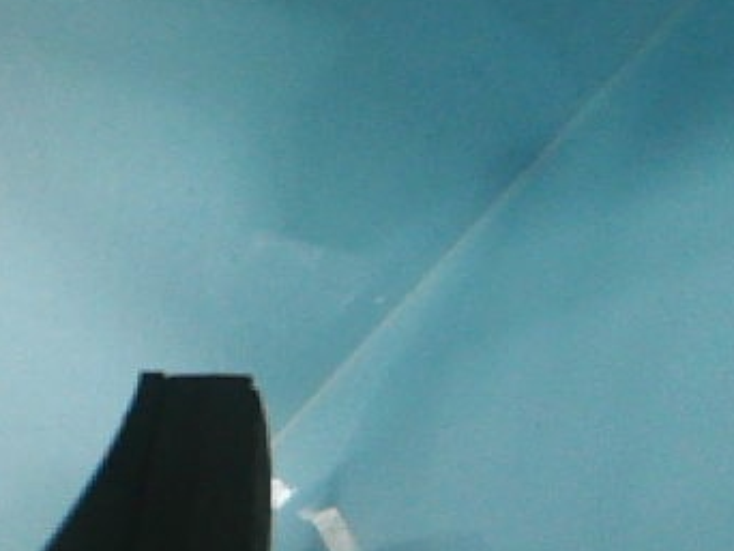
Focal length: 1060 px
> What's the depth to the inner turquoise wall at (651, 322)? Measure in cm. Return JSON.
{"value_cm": 9.2}
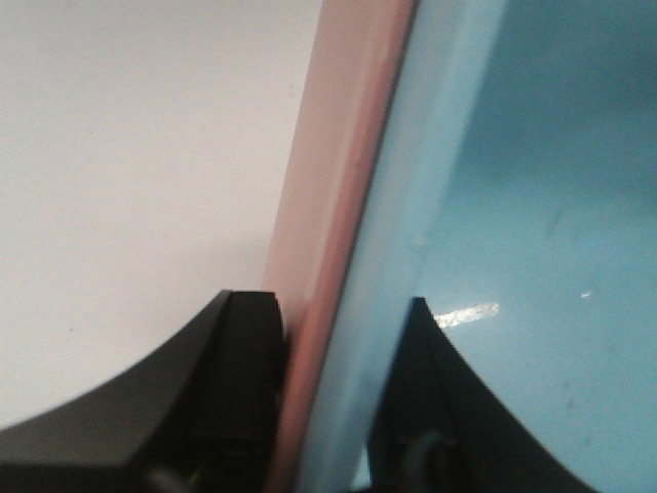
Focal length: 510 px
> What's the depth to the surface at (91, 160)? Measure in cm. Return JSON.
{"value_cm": 29.0}
